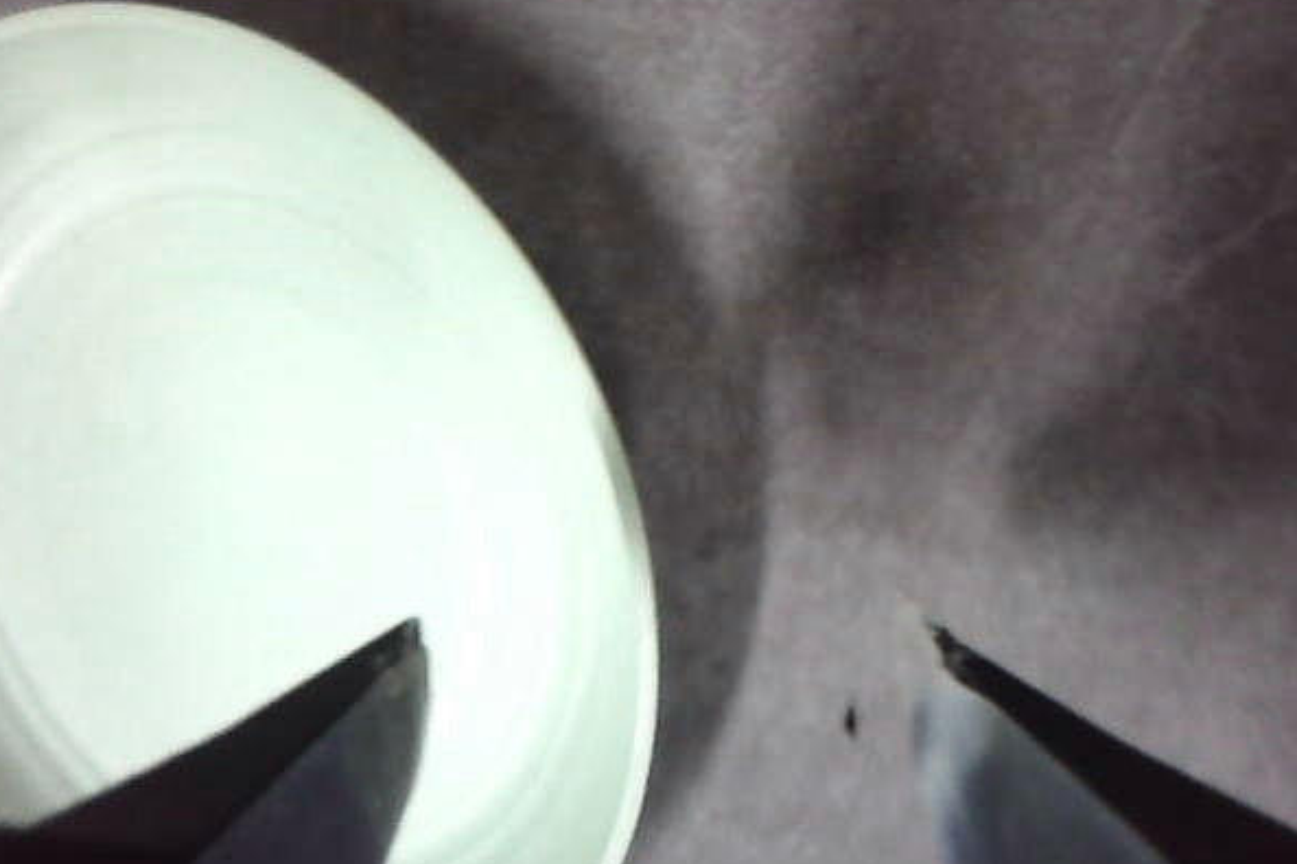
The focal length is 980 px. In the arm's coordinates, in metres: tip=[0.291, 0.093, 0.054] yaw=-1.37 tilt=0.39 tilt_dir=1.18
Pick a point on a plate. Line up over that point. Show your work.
Plate: pixel (281, 407)
Going straight down, the gripper lands at: (746, 565)
Offset right in the image: about -0.093 m
Offset up in the image: about 0.023 m
Image right, in the arm's axes = (cos(yaw), sin(yaw)) = (cos(-1.37), sin(-1.37)) = (0.199, -0.980)
Image up, in the arm's axes = (-sin(yaw), cos(yaw)) = (0.980, 0.199)
Move = offset right * image right + offset up * image up = -0.093 * (0.199, -0.980) + 0.023 * (0.980, 0.199) = (0.004, 0.096) m
Goal = tip + move = (0.291, 0.093) + (0.004, 0.096) = (0.295, 0.189) m
Length of the move = sqrt(0.004^2 + 0.096^2) = 0.096 m
Lined up to begin with (within 0.02 m)? 0.096 >= 0.02, so no
